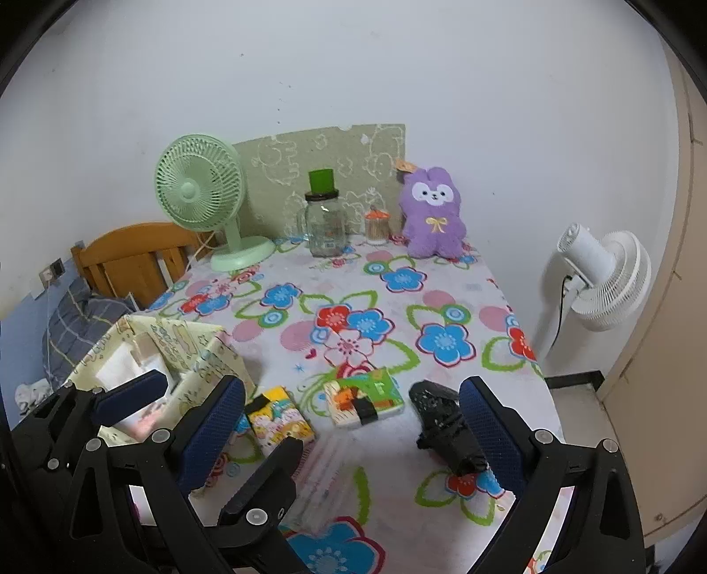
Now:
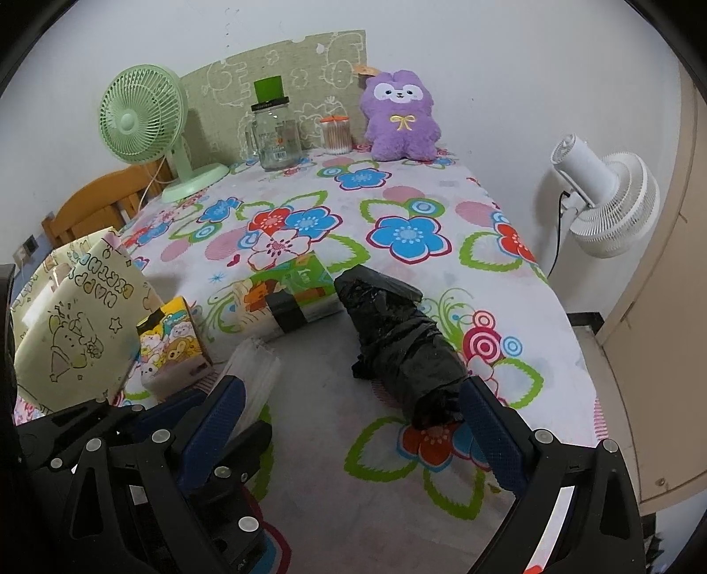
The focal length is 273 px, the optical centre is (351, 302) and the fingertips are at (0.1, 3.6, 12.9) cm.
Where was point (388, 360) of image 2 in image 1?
[442, 439]
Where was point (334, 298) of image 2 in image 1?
[399, 407]
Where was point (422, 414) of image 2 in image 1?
[461, 468]
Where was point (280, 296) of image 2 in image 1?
[363, 402]
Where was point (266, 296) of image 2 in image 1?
[352, 399]
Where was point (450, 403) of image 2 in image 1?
[478, 462]
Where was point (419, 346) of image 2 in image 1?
[460, 430]
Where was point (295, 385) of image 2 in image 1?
[379, 454]
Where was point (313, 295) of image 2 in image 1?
[386, 404]
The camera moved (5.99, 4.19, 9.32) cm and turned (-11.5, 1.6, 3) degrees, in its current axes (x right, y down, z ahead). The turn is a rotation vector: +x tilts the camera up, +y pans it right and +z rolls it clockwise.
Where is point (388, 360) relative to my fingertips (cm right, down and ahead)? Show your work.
Same point in image 1: (442, 439)
Lens distortion: too large to triangulate
Estimated depth ≈ 13.5 cm
Right of the camera = (x - centre x) * depth / focal length = (388 - 351) * 13.5 / 273 = 1.8 cm
Down from the camera = (y - centre y) * depth / focal length = (360 - 302) * 13.5 / 273 = 2.9 cm
Offset = (right, down, depth) - fingertips = (1.8, 2.9, 13.5) - (0.1, 3.6, 12.9) = (1.7, -0.7, 0.6) cm
Between the fingers? maybe
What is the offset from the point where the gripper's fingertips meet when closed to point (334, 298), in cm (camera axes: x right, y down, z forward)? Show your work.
Same point in image 1: (399, 407)
Lens distortion: too large to triangulate
Estimated depth ≈ 18.0 cm
Right of the camera = (x - centre x) * depth / focal length = (334 - 351) * 18.0 / 273 = -1.1 cm
Down from the camera = (y - centre y) * depth / focal length = (298 - 302) * 18.0 / 273 = -0.3 cm
Offset = (right, down, depth) - fingertips = (-1.1, -0.3, 18.0) - (0.1, 3.6, 12.9) = (-1.2, -3.9, 5.1) cm
Between the fingers? no
